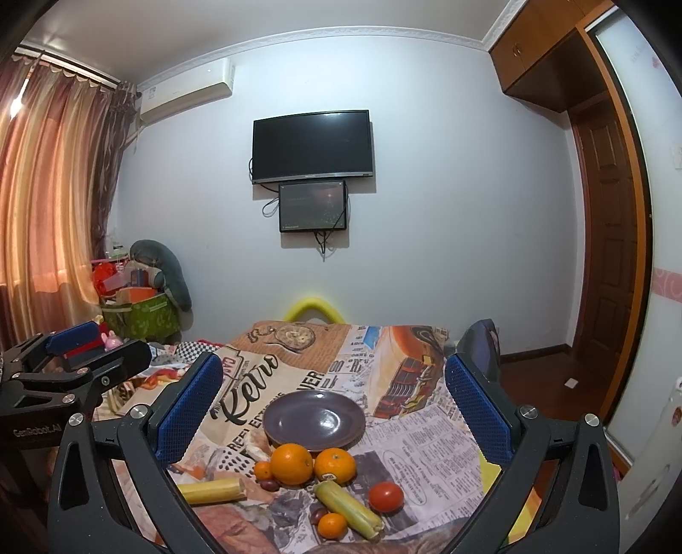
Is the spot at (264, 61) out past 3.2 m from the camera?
No.

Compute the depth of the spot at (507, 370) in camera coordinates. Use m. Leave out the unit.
1.51

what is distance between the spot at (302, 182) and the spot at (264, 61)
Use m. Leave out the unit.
1.07

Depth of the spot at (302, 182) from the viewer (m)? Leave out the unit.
1.44

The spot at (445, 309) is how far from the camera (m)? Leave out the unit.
1.57

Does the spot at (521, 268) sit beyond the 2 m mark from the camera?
No.

